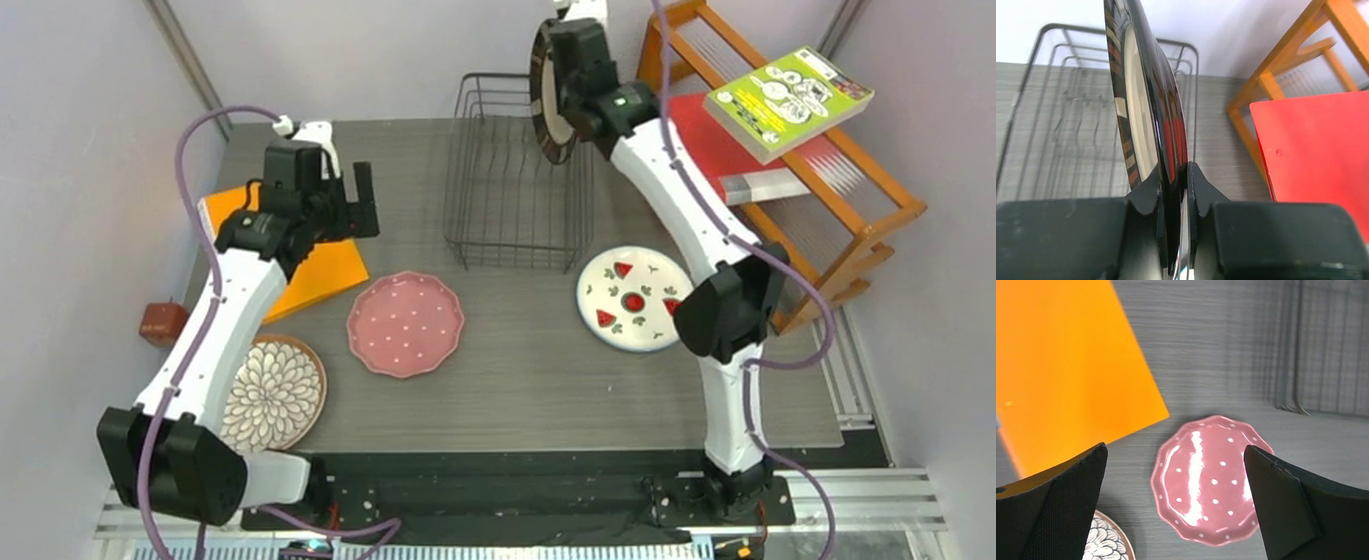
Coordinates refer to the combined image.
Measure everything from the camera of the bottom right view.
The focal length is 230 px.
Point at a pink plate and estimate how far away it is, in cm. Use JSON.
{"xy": [1208, 478], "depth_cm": 36.0}
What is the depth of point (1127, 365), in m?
0.356
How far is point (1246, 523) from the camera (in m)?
0.359
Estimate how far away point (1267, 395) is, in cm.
37.4
